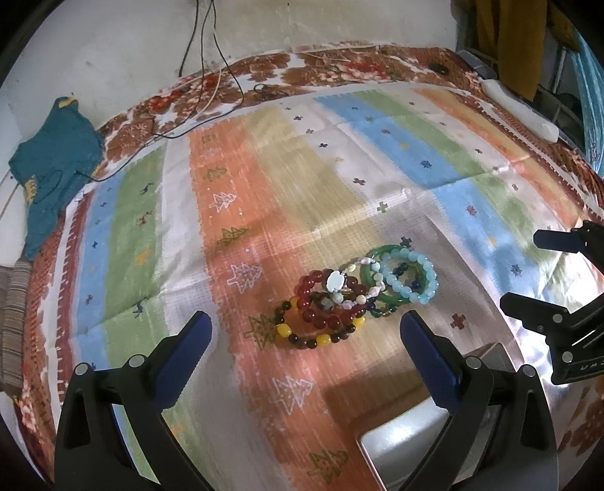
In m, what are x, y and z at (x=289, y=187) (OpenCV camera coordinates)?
(-0.024, -0.087, 0.322)

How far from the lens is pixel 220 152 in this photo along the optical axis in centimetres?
38.1

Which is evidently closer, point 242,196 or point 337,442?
point 337,442

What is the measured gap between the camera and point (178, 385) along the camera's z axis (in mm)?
70

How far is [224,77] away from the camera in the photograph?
0.577 metres

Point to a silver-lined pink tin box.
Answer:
(412, 434)

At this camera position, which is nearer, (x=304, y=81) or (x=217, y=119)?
(x=217, y=119)

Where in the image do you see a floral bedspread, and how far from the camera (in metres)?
[339, 67], 0.594 metres

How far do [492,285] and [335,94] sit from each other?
560mm

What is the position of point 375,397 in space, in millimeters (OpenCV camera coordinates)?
(65, 140, 179)

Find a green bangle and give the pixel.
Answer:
[365, 273]

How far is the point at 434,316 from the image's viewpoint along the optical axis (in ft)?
0.708

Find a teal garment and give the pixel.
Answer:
(53, 162)

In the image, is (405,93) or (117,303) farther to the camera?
(405,93)

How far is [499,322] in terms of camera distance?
7.40 inches

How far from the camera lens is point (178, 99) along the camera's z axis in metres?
0.541

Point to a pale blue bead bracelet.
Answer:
[412,281]

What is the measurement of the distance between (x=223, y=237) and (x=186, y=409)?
0.211 metres

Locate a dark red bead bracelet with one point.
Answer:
(328,305)

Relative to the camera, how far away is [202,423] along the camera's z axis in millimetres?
162

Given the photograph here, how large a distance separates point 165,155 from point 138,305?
0.334m

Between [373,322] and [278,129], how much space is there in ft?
1.261

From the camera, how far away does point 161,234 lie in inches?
11.51
